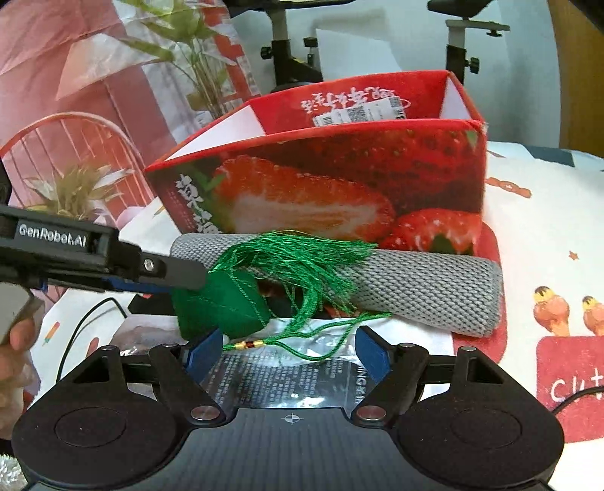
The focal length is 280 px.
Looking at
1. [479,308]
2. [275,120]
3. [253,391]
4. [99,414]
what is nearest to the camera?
[99,414]

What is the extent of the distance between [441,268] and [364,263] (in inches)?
2.06

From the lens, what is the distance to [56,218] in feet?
0.314

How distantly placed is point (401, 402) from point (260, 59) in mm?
1147

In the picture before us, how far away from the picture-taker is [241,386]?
0.177 m

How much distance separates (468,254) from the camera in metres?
0.170

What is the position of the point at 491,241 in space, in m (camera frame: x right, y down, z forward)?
(0.187, -0.022, 0.210)

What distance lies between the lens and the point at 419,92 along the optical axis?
27.6 centimetres

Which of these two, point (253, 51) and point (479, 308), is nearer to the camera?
point (479, 308)

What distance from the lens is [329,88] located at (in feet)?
1.072

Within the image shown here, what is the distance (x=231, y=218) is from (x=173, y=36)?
663 mm

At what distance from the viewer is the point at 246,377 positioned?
0.599ft

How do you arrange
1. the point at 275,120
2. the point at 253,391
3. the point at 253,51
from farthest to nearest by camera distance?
the point at 253,51, the point at 275,120, the point at 253,391

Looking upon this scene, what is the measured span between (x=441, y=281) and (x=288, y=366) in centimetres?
11.4

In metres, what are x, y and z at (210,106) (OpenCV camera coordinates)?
(-0.217, -0.441, 0.677)

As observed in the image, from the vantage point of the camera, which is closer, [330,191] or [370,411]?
[370,411]

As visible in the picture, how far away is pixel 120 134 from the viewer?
48.5 cm

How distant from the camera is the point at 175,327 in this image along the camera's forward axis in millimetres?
241

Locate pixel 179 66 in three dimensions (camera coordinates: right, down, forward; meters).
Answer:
(-0.282, -0.517, 0.561)

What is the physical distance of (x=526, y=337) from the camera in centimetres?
14.0

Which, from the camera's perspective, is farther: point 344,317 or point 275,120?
point 275,120

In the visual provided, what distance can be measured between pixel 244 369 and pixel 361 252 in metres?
0.116

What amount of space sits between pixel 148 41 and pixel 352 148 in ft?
2.233
